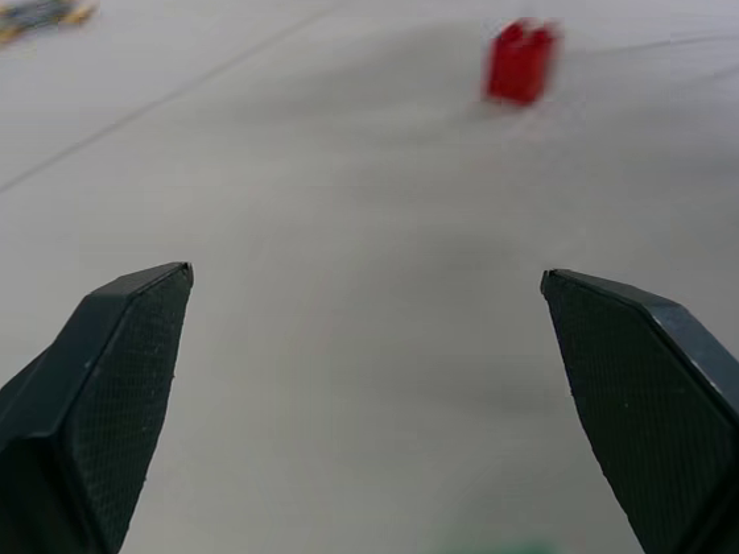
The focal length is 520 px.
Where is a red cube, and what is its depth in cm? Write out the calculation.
Position in the image: (524, 50)
Edge pixels: (490, 54), (551, 69)
Size in the image = sqrt((551 - 490)^2 + (69 - 54)^2) = 63 px
True size: about 3.7 cm
Distance = focal length * true size / size in the image = 520 * 3.7 / 63 = 30.5 cm
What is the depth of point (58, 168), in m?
0.31
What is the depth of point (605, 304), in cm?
8.0
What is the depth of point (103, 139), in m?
0.34
